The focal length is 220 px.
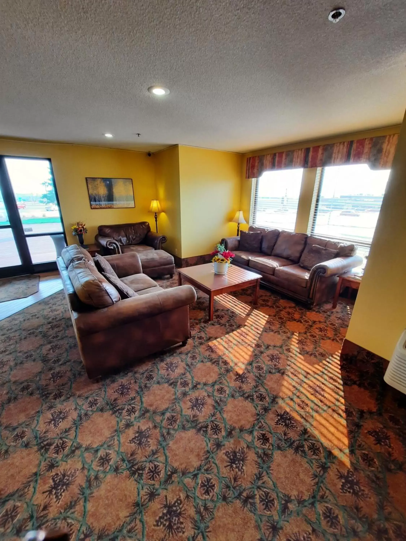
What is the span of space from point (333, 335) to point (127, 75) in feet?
10.8

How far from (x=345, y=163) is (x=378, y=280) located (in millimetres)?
2509

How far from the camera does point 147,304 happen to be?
6.42ft

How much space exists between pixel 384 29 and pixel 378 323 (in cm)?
201

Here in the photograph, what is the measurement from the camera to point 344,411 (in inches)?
65.7

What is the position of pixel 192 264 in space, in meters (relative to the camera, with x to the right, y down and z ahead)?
(-0.24, -0.15, 5.11)

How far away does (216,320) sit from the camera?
284cm

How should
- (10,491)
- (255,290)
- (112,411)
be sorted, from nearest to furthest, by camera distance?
(10,491) < (112,411) < (255,290)

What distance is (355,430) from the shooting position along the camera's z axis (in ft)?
5.04

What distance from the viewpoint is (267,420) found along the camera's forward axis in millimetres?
1601

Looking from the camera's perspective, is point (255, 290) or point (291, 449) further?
point (255, 290)

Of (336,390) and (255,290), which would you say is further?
(255,290)

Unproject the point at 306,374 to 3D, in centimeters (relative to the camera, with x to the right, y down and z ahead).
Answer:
(97, 97, 202)

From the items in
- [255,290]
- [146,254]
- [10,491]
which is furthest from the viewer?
[146,254]

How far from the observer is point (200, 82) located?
186cm

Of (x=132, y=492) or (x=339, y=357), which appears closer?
(x=132, y=492)

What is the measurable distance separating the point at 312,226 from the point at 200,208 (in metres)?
2.30

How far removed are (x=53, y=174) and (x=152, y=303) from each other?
3989 mm

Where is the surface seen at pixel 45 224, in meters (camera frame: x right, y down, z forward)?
(-3.22, -0.93, 4.42)

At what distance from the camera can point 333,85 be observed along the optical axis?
73.7 inches

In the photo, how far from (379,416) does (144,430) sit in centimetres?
174

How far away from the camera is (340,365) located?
211 cm

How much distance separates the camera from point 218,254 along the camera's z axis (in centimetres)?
324
